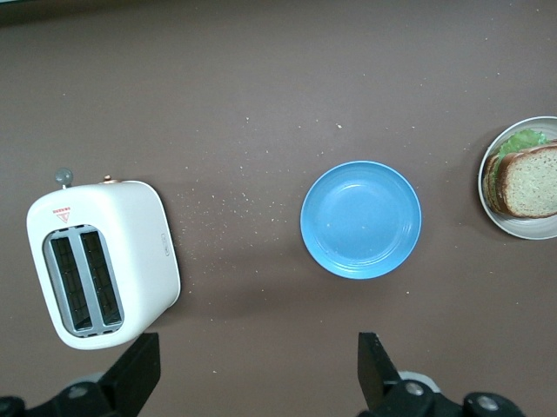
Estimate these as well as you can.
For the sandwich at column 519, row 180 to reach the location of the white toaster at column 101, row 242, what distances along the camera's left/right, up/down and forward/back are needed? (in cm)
left: 58.9 cm; down: 8.8 cm; back: 6.5 cm
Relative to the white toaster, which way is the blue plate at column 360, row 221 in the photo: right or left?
right
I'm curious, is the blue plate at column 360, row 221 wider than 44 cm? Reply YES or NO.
NO
